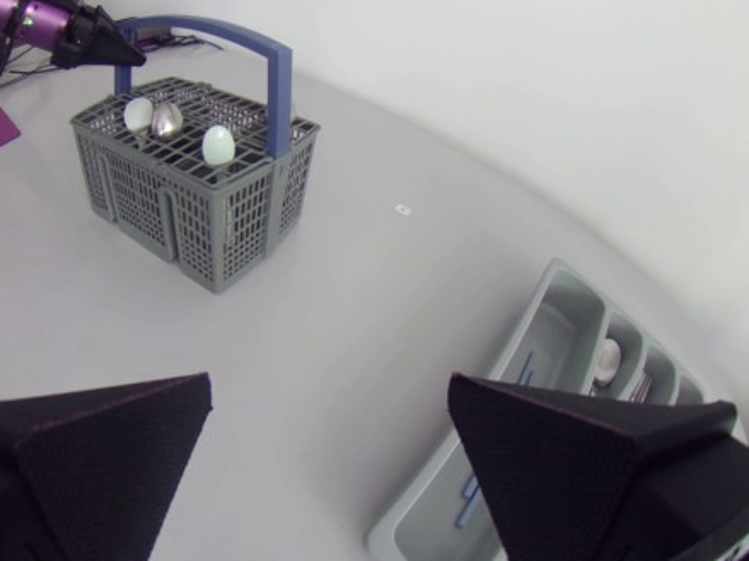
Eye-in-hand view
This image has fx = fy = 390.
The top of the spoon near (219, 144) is fifteen centimetres above the table.
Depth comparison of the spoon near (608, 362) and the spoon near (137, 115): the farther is the spoon near (608, 362).
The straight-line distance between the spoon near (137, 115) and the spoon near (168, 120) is three centimetres.
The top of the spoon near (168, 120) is fourteen centimetres above the table.
